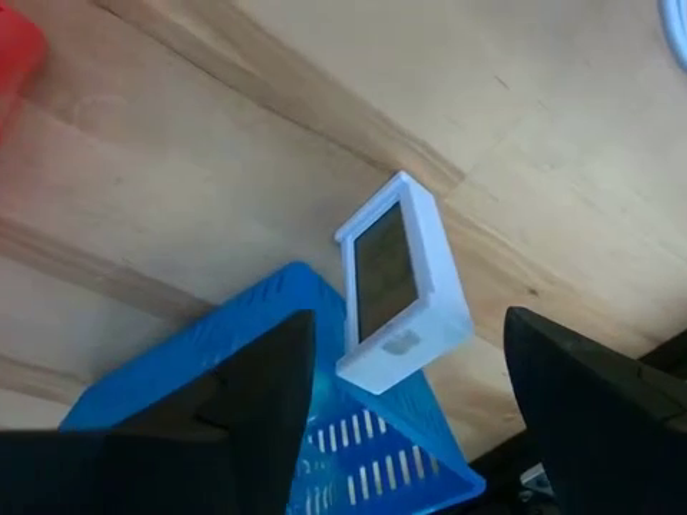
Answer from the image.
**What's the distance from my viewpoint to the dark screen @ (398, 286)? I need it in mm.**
approx. 122 millimetres

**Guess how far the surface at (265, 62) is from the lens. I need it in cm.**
approx. 13.3 centimetres

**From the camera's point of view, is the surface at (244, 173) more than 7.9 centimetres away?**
yes

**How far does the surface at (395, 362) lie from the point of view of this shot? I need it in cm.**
approx. 11.8 centimetres

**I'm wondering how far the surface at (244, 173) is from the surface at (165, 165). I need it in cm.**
approx. 2.4 centimetres

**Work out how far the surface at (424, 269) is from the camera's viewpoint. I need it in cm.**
approx. 11.7 centimetres

